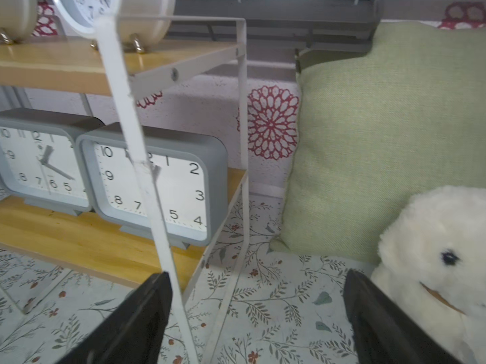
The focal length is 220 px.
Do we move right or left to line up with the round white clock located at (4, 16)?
Pretty sure it's left.
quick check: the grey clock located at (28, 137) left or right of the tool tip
Should be left.
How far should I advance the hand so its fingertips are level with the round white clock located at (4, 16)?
Roughly 17.6 centimetres.
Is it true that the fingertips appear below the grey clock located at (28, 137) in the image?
Yes.
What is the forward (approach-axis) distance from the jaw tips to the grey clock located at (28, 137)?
About 17.9 centimetres along the axis.
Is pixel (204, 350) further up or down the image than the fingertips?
In the image, pixel (204, 350) appears further down.
